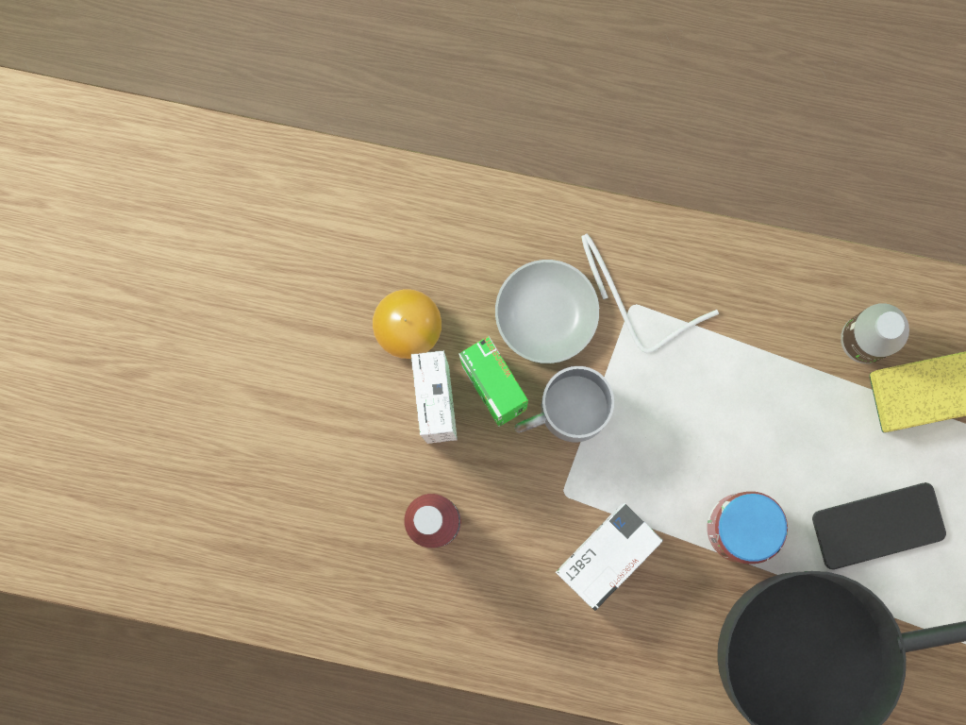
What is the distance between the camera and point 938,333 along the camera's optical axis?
7.808 ft

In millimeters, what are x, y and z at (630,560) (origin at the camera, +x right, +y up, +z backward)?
(167, -223, -2282)

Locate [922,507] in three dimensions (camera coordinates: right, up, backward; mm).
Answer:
(511, -169, -2353)

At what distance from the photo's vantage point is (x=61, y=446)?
2.381m

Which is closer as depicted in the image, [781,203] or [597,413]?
[597,413]

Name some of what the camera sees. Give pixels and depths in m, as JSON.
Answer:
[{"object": "bowl", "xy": [547, 311], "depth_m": 2.384}]

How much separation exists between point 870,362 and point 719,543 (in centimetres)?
28.9

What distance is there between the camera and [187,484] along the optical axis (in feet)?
7.793

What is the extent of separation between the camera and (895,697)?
87.92 inches

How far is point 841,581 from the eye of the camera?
2.284 metres

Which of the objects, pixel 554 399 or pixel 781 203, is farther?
pixel 781 203

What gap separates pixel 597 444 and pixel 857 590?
1.125 ft

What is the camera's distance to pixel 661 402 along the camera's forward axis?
2375 mm

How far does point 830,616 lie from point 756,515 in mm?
190

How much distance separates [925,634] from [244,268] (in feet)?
2.921

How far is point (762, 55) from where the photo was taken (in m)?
3.129

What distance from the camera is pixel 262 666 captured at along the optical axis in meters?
3.057
